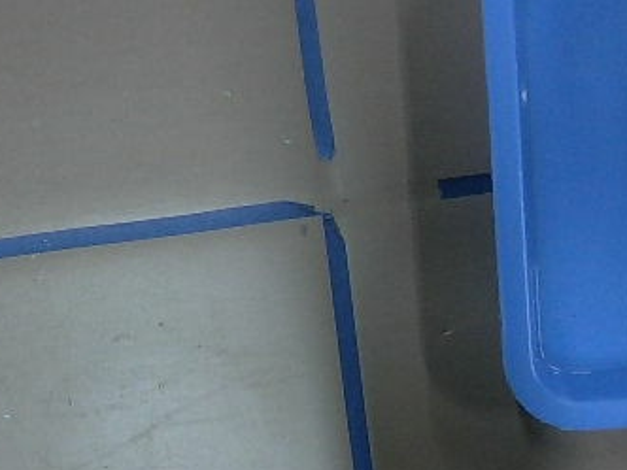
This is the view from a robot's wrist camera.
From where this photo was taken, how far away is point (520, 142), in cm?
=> 41.9 centimeters
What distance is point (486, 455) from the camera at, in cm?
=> 46.1 centimeters
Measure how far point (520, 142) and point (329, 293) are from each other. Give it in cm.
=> 12.2 centimeters
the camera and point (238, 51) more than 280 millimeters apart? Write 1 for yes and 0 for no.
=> 1
